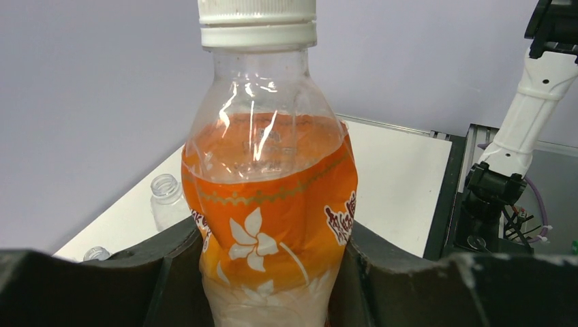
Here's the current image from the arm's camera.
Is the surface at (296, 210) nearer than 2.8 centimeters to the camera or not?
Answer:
no
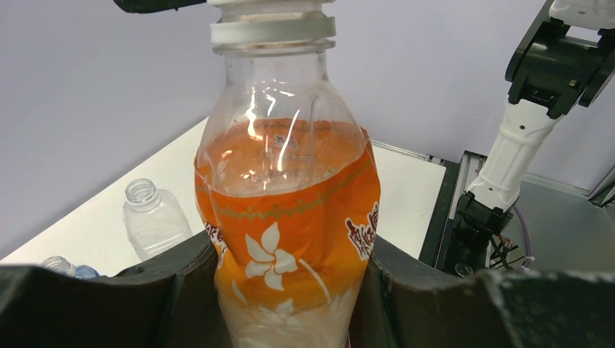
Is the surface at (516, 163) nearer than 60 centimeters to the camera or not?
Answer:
yes
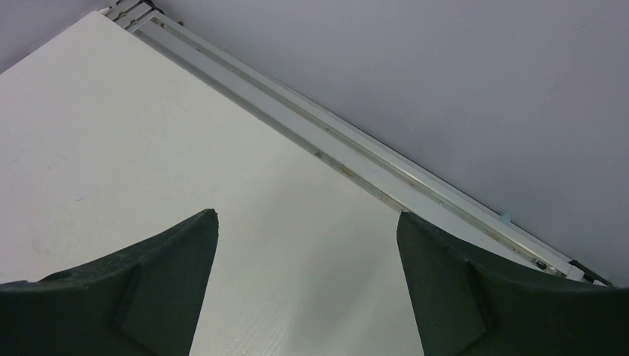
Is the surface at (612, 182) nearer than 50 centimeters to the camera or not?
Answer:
yes
